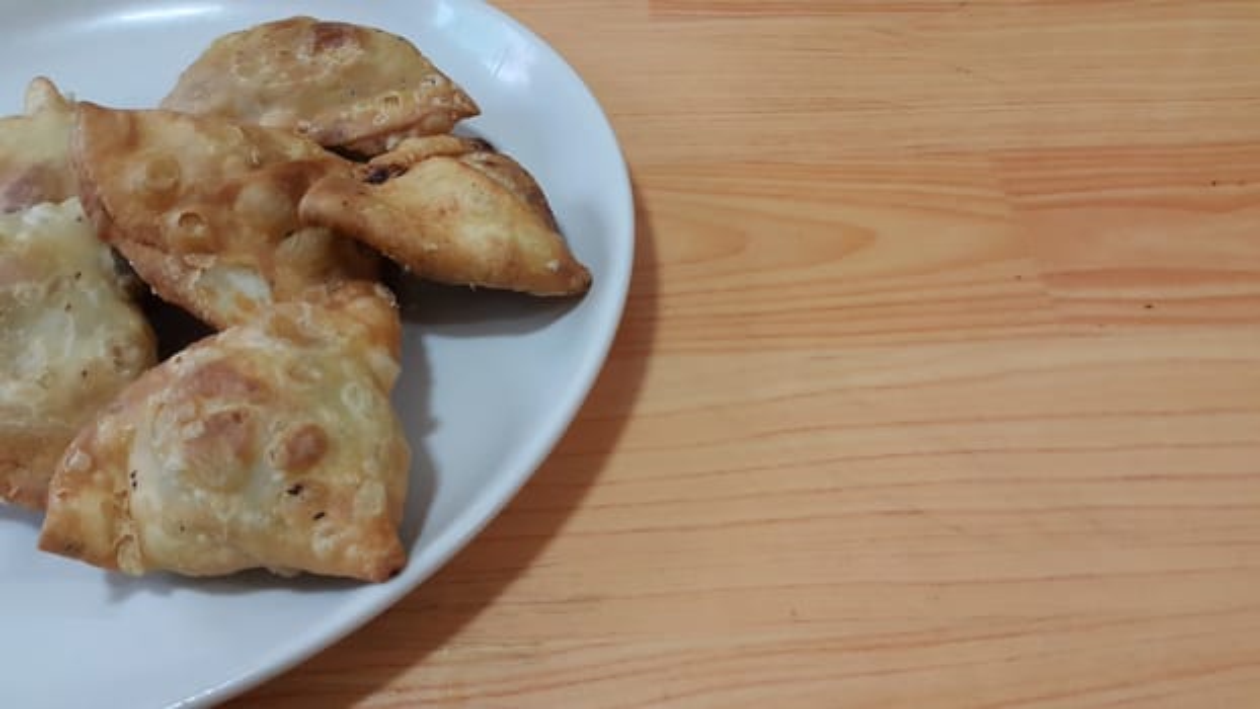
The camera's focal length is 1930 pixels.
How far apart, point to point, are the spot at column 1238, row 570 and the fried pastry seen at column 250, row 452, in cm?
It comes to 23.9 cm.

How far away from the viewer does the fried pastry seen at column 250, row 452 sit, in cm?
About 43.4 cm from the camera.

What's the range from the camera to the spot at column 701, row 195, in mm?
572 mm.

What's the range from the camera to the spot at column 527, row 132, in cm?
Roughly 55.8 cm.

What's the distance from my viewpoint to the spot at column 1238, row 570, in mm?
It's about 470 mm away.

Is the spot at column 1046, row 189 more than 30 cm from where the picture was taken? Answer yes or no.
Yes

